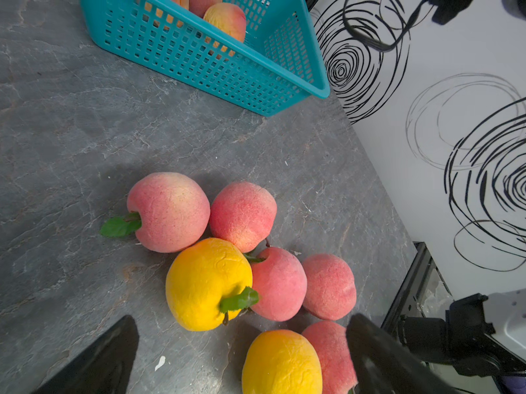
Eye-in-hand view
Is the pink peach at [330, 297] less than 50 centimetres from where the fingers end?
(a) Yes
(b) No
(a) Yes
What is the vertical displacement of the turquoise basket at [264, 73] from the gripper axis in the gripper frame?
(a) 9.6 centimetres down
(b) 9.6 centimetres up
(b) 9.6 centimetres up
At what distance from the camera does the turquoise basket appear?
(a) 29.2 centimetres
(b) 15.4 centimetres
(a) 29.2 centimetres
